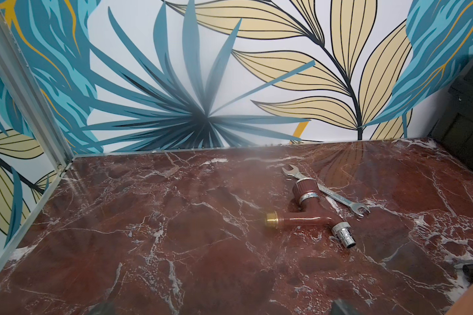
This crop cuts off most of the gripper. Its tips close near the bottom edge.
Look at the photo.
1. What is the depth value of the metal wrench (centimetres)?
It's about 40.4cm away.
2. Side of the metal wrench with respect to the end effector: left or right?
right
